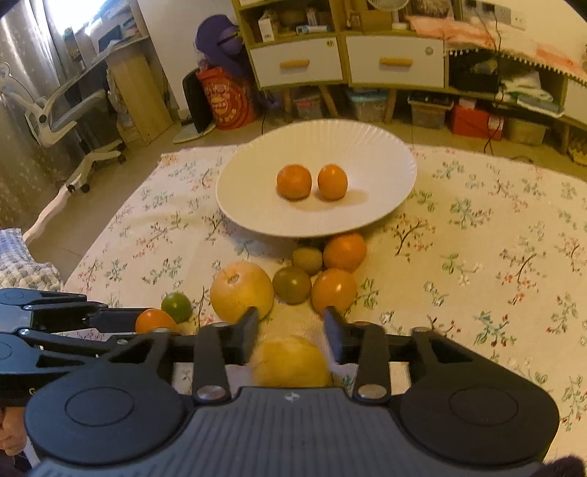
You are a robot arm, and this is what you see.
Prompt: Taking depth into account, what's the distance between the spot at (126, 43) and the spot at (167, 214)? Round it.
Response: Roughly 158 centimeters in a straight line.

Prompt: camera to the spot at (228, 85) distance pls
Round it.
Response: It's about 111 centimeters away.

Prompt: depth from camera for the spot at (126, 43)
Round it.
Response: Estimated at 104 centimeters.

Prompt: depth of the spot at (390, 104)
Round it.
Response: It's roughly 95 centimeters from the lens.

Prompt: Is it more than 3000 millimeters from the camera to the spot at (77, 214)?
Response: no

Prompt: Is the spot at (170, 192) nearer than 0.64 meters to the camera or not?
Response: yes

